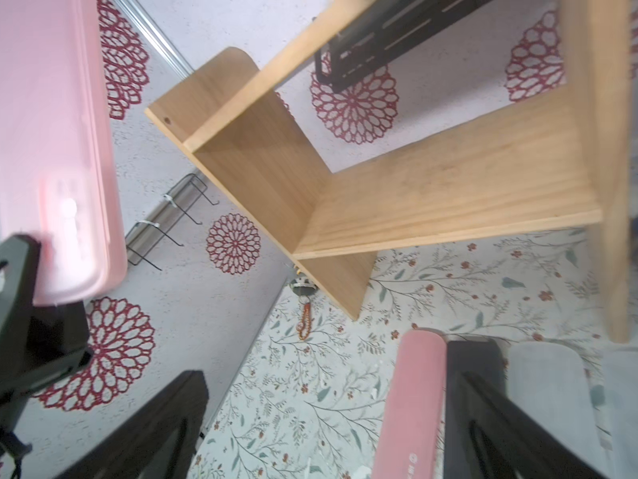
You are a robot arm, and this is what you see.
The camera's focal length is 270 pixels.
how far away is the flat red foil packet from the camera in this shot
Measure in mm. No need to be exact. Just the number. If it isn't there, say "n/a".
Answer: n/a
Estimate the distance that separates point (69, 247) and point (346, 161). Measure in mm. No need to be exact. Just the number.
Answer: 629
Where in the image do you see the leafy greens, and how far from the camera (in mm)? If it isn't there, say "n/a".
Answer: n/a
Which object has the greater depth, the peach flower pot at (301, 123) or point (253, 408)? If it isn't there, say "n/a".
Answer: n/a
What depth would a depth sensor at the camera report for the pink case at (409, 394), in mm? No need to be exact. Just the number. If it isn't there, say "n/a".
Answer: 406
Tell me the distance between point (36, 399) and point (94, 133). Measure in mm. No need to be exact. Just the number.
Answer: 603
